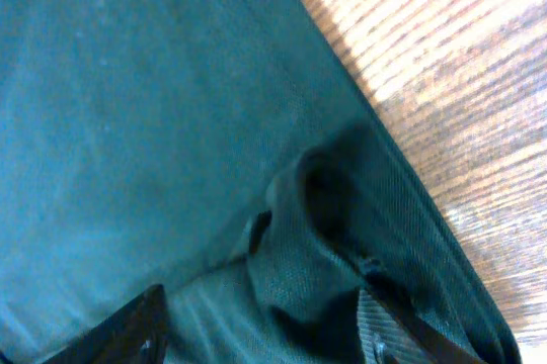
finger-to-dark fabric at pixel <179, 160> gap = 7.7 cm
